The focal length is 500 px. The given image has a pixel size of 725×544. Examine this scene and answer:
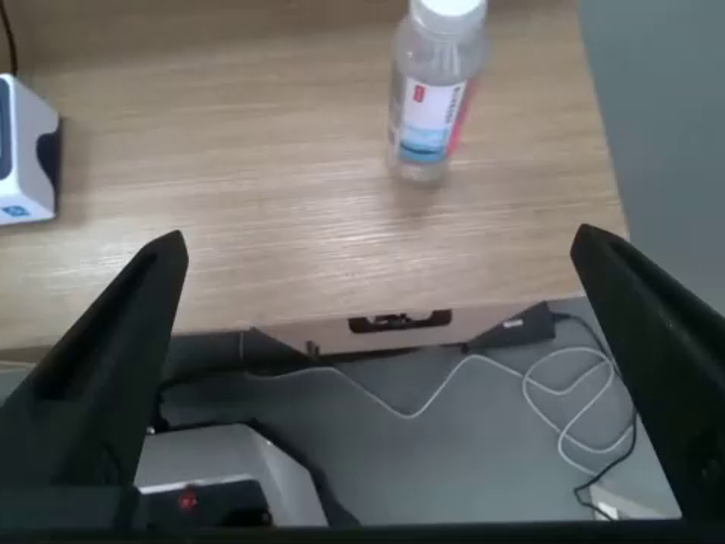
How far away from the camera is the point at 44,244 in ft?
1.426

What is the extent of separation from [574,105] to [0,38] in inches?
22.77

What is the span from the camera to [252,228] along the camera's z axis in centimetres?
43.5

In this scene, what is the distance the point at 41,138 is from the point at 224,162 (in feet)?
0.537

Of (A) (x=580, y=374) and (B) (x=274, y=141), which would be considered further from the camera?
(A) (x=580, y=374)

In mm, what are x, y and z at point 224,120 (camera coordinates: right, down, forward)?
(-131, -144, 463)

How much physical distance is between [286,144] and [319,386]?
759mm

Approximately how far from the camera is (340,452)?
1081 millimetres

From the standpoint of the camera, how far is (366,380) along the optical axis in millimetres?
1121

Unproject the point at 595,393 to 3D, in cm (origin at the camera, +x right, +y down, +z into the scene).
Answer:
(51.4, 26.9, 111.8)

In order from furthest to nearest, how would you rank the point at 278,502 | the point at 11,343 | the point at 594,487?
the point at 594,487 → the point at 278,502 → the point at 11,343

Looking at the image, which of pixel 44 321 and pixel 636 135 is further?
pixel 636 135

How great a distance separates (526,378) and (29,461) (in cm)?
115.7

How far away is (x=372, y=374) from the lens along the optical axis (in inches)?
44.25

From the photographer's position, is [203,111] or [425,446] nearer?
[203,111]

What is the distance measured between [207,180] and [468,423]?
33.79 inches

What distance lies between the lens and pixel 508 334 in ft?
3.768

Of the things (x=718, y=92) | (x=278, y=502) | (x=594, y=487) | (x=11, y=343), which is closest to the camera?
(x=11, y=343)

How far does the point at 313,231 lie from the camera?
43.4cm

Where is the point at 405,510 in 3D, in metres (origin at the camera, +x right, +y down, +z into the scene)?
(0.090, 0.505, 1.057)

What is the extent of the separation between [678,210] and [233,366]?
112.1cm

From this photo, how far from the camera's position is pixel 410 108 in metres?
0.327

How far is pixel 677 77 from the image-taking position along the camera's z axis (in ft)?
4.330
